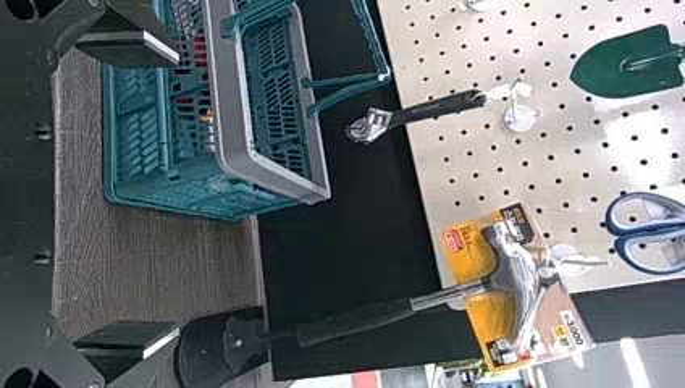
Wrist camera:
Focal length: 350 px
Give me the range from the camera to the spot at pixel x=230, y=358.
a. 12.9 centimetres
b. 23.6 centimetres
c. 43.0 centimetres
c.
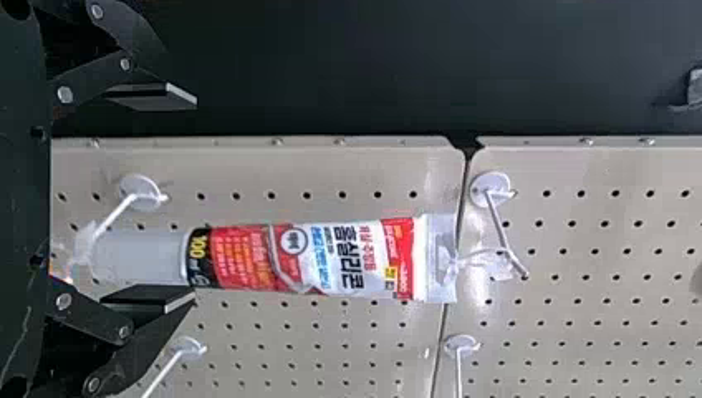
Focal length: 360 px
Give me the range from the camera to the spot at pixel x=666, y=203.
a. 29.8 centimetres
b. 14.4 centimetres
a.
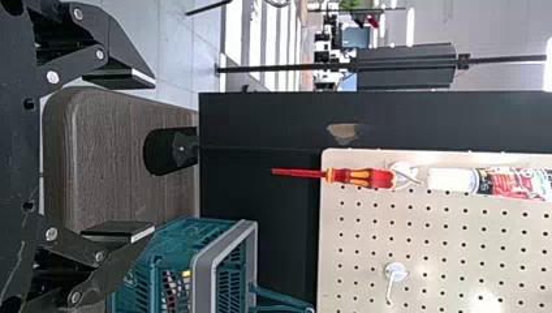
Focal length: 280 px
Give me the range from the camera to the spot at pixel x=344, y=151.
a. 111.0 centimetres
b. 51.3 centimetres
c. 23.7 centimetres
b.
